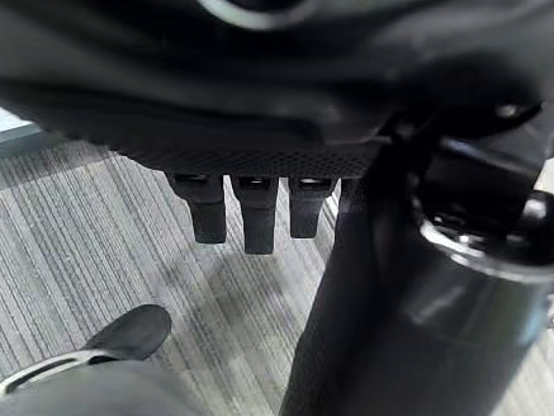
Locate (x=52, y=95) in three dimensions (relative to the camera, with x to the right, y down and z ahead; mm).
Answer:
(-38, -19, 70)

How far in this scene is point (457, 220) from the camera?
7.3cm

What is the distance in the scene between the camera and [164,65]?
0.210 ft

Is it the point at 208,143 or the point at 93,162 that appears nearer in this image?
the point at 208,143

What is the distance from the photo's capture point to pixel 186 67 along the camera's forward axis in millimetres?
64

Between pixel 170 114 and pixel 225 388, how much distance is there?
587mm

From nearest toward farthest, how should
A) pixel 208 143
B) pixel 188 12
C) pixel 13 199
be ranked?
pixel 188 12 < pixel 208 143 < pixel 13 199

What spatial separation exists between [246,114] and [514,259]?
0.178 ft

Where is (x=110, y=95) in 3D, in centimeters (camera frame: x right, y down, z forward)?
(-2.8, -1.8, 6.9)

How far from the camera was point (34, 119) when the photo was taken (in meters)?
0.078

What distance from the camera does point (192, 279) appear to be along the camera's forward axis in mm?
612

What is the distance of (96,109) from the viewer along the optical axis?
0.072 metres

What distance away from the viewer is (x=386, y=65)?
0.203 ft

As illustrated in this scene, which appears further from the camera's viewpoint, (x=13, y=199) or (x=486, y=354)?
(x=13, y=199)

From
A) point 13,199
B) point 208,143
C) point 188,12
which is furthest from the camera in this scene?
point 13,199

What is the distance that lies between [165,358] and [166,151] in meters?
0.554

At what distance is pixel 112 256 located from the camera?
594 millimetres

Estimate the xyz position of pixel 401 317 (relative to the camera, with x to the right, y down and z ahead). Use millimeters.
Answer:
(24, 21, 71)

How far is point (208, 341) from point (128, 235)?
20.6cm

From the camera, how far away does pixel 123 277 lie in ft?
1.933

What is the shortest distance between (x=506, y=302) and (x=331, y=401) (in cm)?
4.7

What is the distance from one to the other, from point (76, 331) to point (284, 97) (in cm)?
59.6

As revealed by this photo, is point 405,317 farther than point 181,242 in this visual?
No
